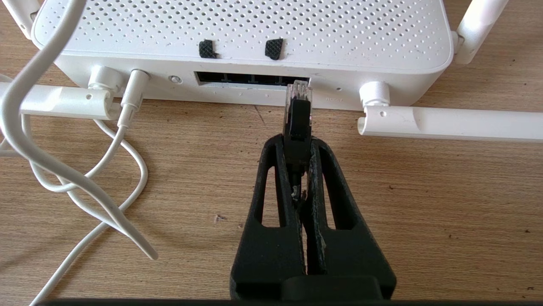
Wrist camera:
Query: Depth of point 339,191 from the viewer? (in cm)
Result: 9.6 cm.
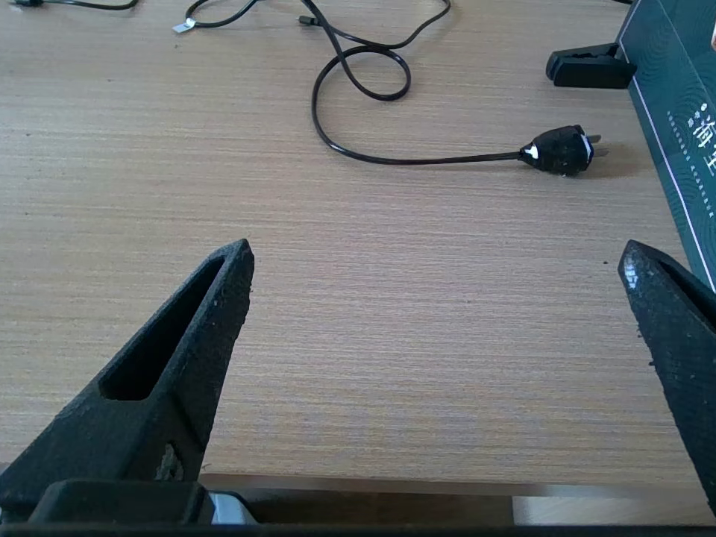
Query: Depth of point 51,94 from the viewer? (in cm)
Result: 39.2 cm.
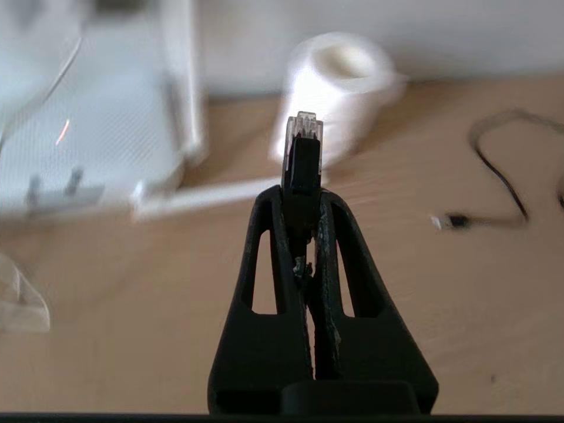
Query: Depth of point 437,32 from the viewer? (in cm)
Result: 44.1 cm.
